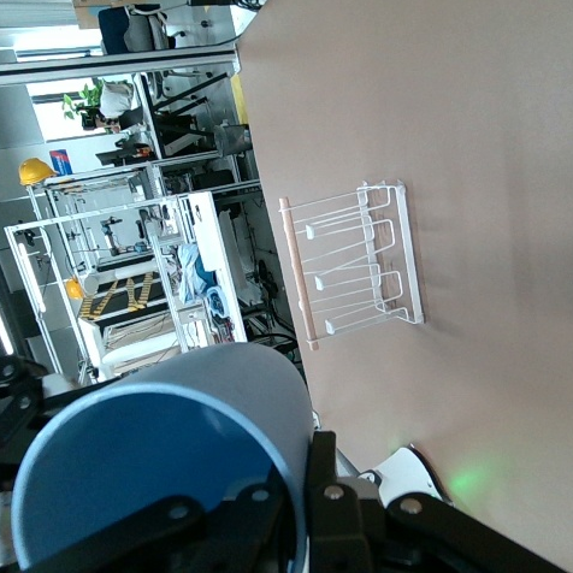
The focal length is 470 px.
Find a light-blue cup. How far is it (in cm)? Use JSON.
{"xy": [198, 425], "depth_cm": 20.0}
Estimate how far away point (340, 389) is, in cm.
123.1
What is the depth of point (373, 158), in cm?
78.0
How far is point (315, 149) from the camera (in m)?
0.980
